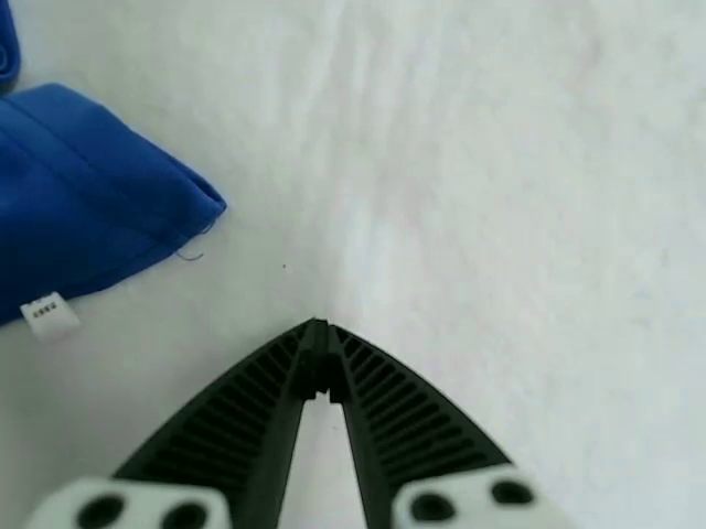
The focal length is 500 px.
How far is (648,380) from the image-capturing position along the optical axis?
0.128 m

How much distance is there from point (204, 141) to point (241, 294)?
0.043 meters

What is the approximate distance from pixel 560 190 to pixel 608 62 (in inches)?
1.27

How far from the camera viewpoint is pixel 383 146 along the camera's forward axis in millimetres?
130

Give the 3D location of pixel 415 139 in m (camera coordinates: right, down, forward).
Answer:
(0.016, -0.033, 0.129)

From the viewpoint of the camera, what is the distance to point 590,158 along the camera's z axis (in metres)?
0.124

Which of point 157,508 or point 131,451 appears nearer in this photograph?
point 157,508

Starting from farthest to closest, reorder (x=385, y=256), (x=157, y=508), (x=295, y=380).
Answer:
(x=385, y=256) → (x=295, y=380) → (x=157, y=508)

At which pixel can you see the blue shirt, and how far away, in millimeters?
(89, 211), 112 millimeters

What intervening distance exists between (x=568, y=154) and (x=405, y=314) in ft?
0.189

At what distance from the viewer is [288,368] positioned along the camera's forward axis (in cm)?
11.2

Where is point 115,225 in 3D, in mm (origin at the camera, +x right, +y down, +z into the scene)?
(-55, -9, 117)

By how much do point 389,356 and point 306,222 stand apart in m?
0.044

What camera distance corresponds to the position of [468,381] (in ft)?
0.438

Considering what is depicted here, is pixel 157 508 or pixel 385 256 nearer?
pixel 157 508

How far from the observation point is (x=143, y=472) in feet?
0.264

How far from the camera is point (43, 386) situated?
0.487 ft

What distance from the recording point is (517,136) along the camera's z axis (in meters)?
0.126
